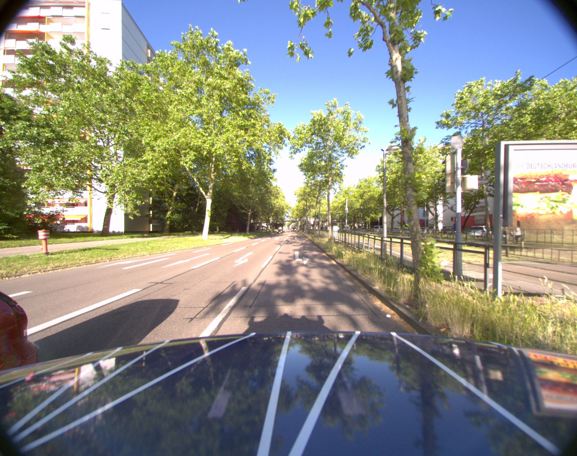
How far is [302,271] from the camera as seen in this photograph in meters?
7.80

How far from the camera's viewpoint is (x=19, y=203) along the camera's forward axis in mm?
14581

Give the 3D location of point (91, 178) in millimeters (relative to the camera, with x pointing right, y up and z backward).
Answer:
(-16390, 4242, -16728)

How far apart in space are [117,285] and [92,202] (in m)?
39.8

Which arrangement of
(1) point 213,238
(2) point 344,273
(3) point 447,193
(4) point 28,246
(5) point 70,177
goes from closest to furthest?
1. (3) point 447,193
2. (2) point 344,273
3. (4) point 28,246
4. (5) point 70,177
5. (1) point 213,238

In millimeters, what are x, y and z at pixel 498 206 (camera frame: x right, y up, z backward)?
(3346, 372, -3250)

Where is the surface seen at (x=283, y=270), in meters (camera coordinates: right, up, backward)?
(-0.25, -1.60, -8.03)

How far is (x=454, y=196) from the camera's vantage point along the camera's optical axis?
18.6 feet

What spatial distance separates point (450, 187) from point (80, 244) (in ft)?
75.5

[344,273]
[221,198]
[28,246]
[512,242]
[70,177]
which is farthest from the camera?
[221,198]

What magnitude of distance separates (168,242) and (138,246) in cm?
268

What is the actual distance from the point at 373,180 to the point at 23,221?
45.4m

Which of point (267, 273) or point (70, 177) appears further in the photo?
point (70, 177)

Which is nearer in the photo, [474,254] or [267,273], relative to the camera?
[474,254]

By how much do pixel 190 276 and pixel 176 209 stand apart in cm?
3322

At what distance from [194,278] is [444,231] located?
21.9 metres

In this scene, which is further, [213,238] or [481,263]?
[213,238]

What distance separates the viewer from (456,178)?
5637 millimetres

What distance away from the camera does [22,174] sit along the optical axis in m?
14.9

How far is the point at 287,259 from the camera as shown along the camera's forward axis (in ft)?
36.4

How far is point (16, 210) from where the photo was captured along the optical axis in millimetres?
13938

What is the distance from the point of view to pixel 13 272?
764 centimetres

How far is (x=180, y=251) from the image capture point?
51.3ft
